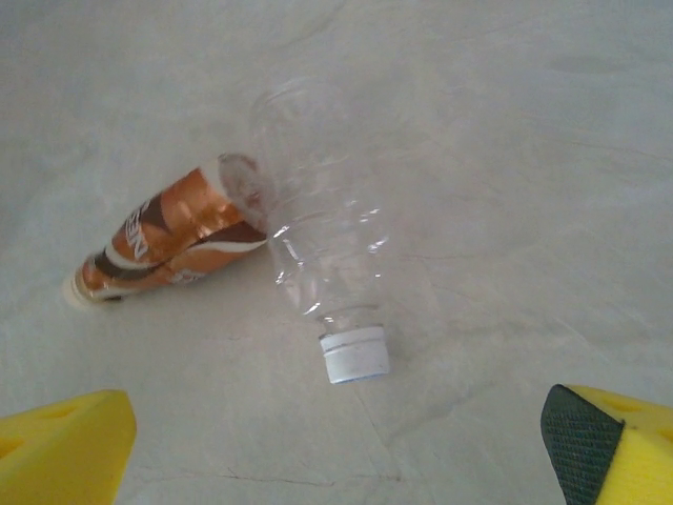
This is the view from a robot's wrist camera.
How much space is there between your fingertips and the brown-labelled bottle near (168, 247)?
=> 17.4 cm
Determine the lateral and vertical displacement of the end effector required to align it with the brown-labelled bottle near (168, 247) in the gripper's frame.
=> left: 9.5 cm / down: 2.8 cm
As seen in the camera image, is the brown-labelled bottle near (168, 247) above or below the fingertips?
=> above
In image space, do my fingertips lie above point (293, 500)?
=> yes
